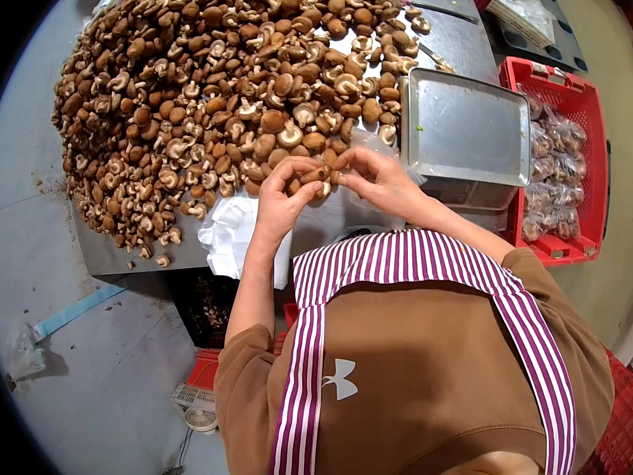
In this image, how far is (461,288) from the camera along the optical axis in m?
0.20

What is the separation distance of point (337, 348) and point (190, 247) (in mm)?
837

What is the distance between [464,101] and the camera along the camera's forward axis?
1.298 ft

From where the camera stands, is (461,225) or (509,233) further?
(509,233)

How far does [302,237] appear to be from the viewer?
635mm

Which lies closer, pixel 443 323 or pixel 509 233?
pixel 443 323

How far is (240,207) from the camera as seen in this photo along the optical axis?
59.8 centimetres

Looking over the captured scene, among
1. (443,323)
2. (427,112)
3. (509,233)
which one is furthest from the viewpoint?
(509,233)

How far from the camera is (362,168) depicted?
1.086 feet

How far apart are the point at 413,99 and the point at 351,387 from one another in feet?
1.63

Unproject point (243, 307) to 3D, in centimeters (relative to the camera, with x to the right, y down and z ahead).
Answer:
(-11.7, 10.8, 35.8)

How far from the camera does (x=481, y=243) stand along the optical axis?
0.30 meters

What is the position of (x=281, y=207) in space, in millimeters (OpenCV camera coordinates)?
(-50, -41, 334)

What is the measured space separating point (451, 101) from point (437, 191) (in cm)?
21.5

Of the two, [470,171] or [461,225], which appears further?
[470,171]

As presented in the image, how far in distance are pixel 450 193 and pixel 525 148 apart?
0.24 meters

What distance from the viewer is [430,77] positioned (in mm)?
387

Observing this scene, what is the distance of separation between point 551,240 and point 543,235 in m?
0.06

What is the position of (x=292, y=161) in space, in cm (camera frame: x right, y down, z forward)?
(-3.5, -10.8, 33.6)

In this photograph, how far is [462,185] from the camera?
483 mm

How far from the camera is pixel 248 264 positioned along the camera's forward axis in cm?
35.4

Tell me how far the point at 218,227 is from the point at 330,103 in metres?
0.43

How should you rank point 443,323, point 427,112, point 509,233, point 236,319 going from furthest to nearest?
point 509,233, point 427,112, point 236,319, point 443,323
